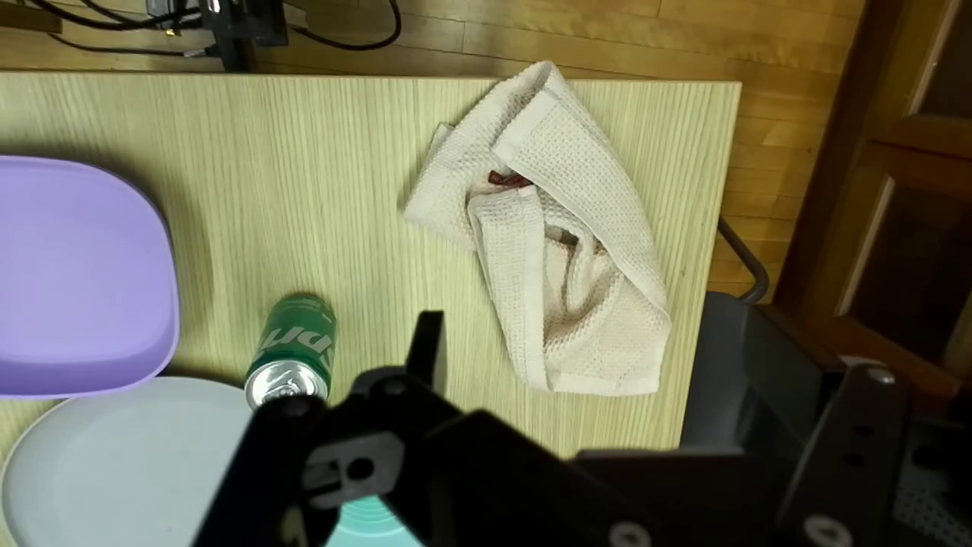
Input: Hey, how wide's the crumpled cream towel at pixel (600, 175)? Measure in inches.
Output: 6.1in
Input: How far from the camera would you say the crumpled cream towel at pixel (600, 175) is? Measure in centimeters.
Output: 46.3cm
